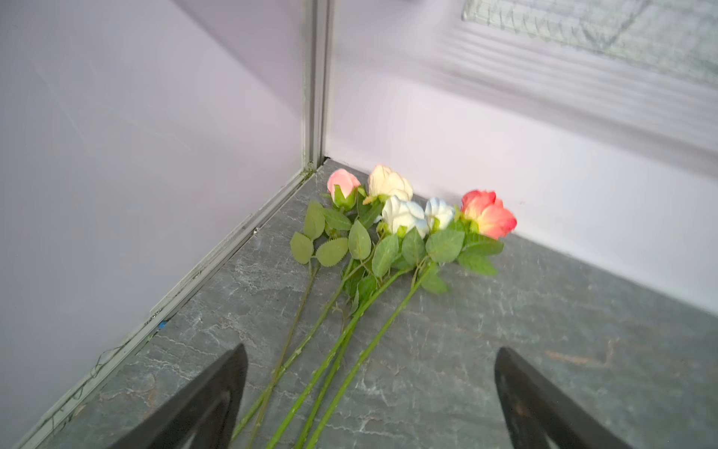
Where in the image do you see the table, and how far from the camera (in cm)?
(563, 350), 30.9 cm

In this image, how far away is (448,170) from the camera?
453 mm

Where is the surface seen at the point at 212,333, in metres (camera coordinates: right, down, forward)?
(-0.157, 0.110, 0.262)

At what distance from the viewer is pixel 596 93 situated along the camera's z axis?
0.329 metres

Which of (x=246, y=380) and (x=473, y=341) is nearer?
(x=246, y=380)

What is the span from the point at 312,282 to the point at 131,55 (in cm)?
25.9

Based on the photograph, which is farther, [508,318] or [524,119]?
[524,119]

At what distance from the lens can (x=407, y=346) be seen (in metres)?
0.285

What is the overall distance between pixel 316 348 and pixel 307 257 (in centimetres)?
10.9

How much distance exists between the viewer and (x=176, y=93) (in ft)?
0.790

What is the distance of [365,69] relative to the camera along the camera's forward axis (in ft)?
1.359

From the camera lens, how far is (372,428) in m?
0.231

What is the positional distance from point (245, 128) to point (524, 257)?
0.455m

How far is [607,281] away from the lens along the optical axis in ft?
1.317

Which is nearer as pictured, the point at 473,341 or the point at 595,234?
the point at 473,341

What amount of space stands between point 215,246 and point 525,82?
0.474m

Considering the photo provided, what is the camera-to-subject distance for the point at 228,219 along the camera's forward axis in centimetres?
35.1

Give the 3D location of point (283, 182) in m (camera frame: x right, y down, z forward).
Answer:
(-0.139, -0.064, 0.443)
